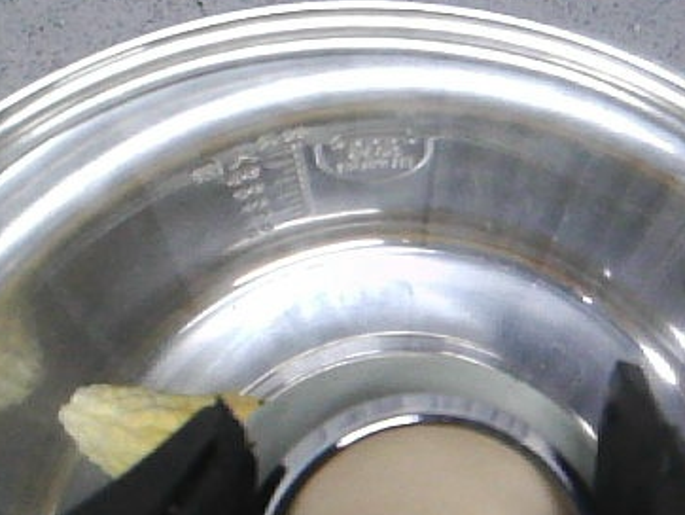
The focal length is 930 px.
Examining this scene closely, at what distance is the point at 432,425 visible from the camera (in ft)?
0.351

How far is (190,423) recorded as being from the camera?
110 mm

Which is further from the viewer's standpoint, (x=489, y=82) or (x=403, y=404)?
(x=489, y=82)

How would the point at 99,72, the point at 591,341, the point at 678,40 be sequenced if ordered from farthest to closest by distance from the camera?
1. the point at 678,40
2. the point at 591,341
3. the point at 99,72

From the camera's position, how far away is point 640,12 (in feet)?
1.162

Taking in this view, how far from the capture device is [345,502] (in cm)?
10.3

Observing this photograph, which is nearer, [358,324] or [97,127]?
[97,127]

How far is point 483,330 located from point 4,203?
0.130m

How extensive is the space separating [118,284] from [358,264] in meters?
0.067

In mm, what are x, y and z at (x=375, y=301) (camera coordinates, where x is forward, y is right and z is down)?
(263, 9, 13)

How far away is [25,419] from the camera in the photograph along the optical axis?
22.3 cm

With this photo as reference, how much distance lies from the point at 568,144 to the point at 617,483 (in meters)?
0.111

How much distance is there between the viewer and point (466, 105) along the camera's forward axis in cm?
20.4

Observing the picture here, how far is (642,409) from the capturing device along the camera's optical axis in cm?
10.8

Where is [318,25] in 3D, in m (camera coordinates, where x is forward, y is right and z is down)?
(0.199, -0.005, -0.049)

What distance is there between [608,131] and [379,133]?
0.170 ft

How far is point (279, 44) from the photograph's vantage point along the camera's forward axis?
19.9cm

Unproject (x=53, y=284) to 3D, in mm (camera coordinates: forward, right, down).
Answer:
(210, -62, 6)

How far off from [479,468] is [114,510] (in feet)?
0.129

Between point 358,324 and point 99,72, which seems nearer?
point 99,72

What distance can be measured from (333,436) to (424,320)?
15.8 cm

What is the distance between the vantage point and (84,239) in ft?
0.682

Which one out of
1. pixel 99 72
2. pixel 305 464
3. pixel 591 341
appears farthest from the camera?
pixel 591 341
